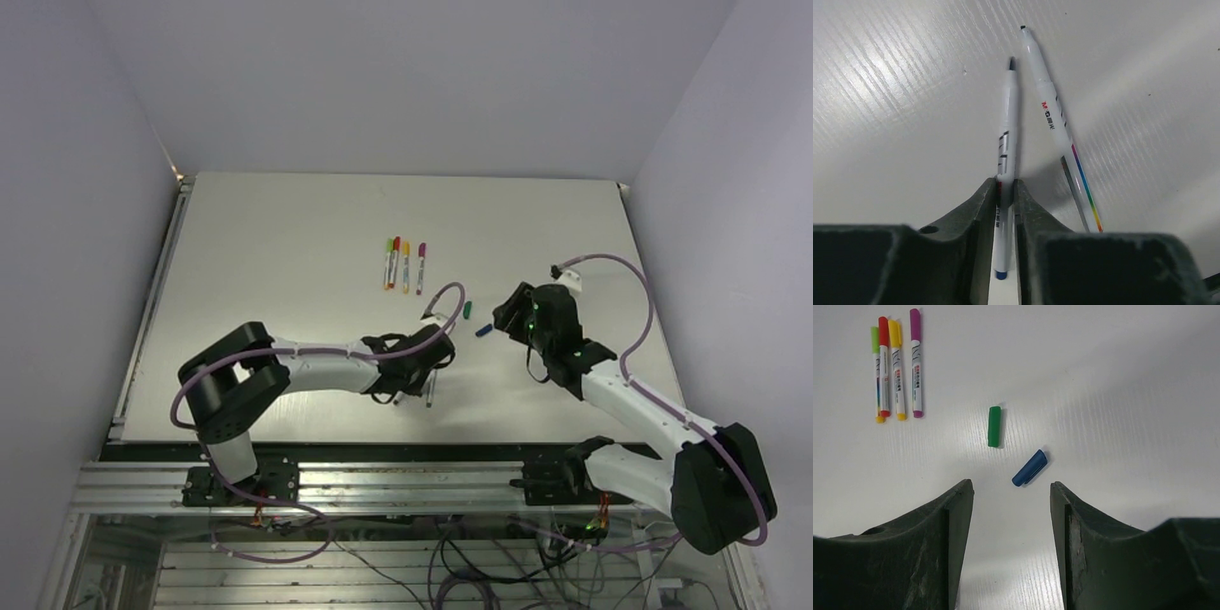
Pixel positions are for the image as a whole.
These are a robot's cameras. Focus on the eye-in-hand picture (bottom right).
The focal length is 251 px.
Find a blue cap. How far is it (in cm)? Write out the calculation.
Position in the image: (1029, 468)
Opposite edges: (1016, 485), (1044, 455)
Size in the image = √((1044 - 1016)² + (485 - 455)²) = 41 px
Physical size ≈ 4.1 cm
Depth = focal length · physical size / size in the image = 251 · 4.1 / 41 = 25.1 cm
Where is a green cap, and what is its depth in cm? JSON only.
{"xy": [994, 425], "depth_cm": 25.7}
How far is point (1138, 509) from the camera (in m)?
0.203
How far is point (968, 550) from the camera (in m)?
0.272
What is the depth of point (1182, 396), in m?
0.193
